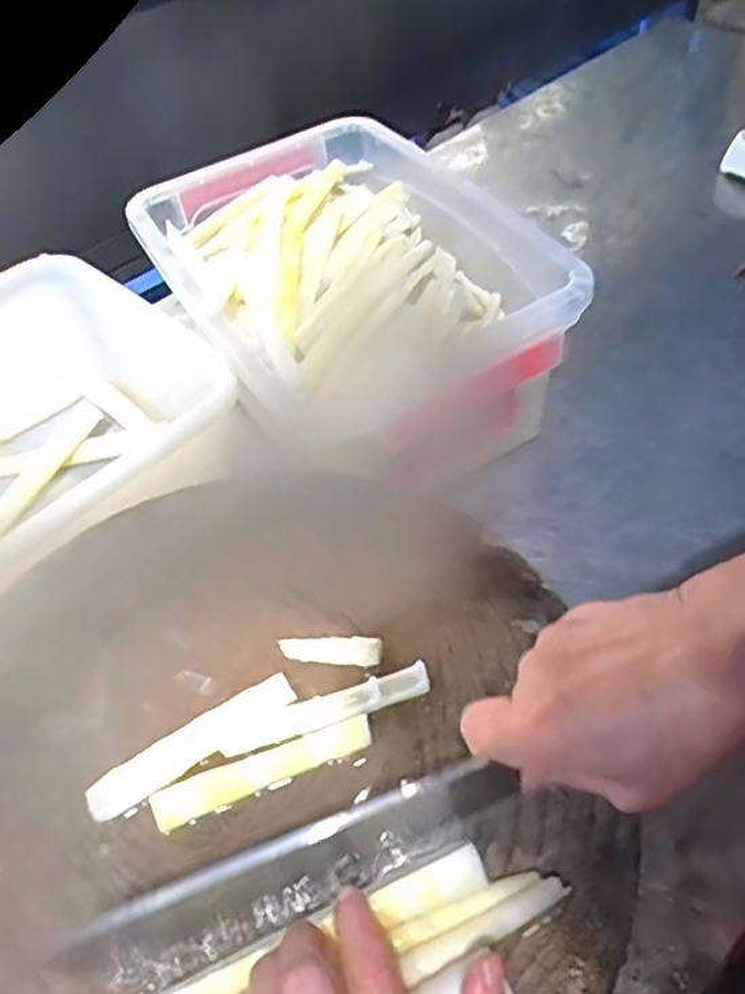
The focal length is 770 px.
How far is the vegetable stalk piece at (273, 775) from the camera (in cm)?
41.0
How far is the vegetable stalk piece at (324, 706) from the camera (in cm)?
42.7
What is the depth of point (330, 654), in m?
0.448
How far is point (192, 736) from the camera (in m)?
0.418
